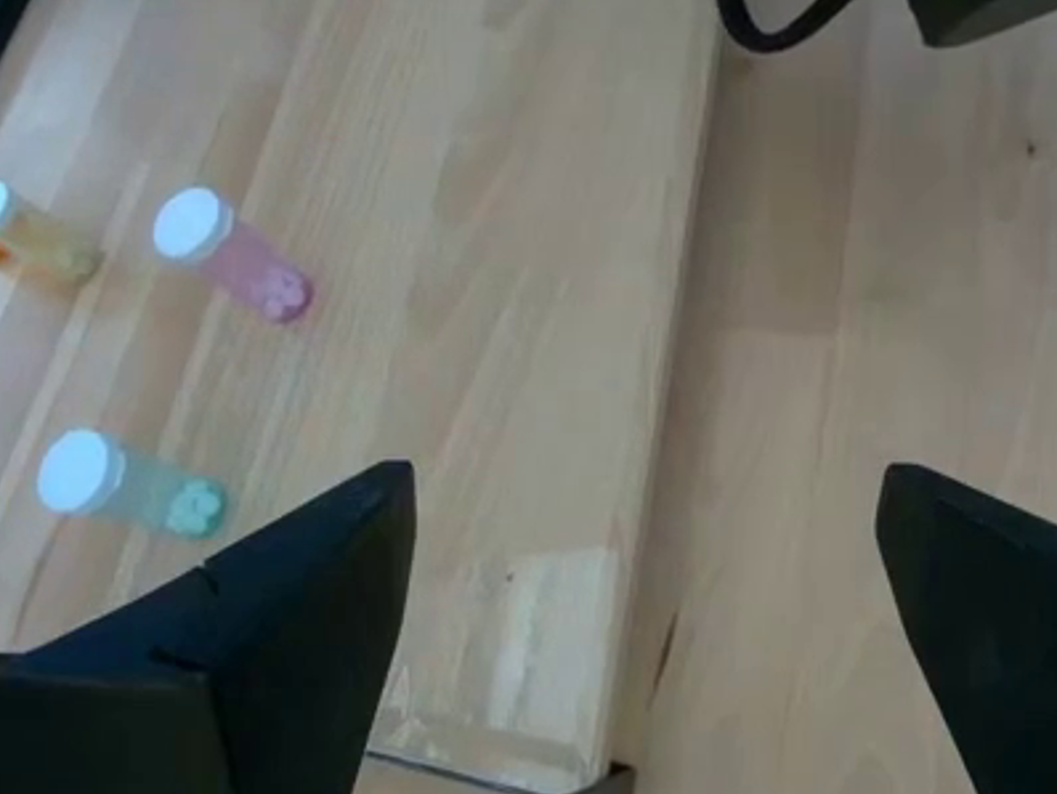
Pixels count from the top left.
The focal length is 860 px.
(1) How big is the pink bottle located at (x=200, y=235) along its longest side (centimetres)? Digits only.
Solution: 6.6
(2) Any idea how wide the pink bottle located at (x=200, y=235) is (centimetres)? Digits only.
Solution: 2.4
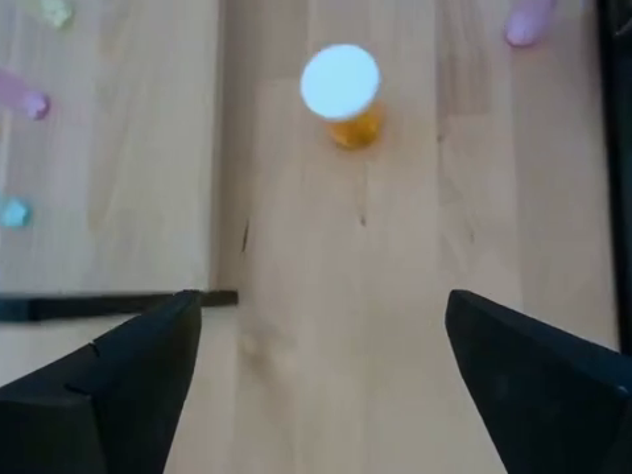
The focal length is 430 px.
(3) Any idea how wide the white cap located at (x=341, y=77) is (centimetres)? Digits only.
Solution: 4.5
